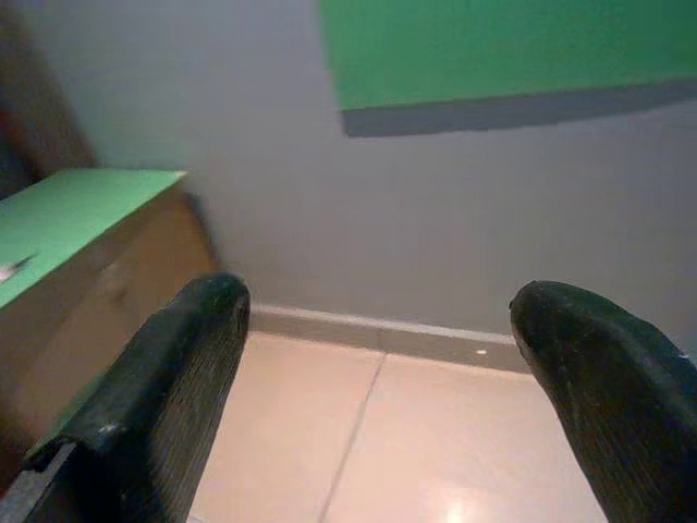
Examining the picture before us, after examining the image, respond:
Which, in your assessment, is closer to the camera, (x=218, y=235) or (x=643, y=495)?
(x=643, y=495)

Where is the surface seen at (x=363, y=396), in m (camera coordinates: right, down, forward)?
(0.027, 0.296, 0.975)

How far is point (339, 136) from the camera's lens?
786 millimetres

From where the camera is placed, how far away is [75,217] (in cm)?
84.2

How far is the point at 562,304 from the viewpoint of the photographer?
0.281 feet

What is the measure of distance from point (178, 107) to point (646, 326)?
0.928 meters

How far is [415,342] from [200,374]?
97.4cm

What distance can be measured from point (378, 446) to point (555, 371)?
873 mm

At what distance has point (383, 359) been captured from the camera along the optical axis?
3.431ft

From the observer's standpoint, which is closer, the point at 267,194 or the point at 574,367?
the point at 574,367

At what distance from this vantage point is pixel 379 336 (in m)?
1.043

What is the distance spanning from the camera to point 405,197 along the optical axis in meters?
0.819

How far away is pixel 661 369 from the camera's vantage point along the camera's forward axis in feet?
0.205

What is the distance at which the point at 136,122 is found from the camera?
0.907m

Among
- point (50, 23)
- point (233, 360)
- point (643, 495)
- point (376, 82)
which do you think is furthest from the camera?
point (50, 23)

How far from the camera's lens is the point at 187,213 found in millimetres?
945

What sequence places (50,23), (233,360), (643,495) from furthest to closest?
(50,23) → (233,360) → (643,495)

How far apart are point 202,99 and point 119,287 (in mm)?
386

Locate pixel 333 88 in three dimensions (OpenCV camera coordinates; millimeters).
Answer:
(-29, -287, 728)

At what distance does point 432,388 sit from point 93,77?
0.952 m

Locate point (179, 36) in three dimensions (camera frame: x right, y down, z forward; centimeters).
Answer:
(-30.5, -40.1, 77.6)

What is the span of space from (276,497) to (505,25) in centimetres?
88.2

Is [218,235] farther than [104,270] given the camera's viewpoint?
Yes
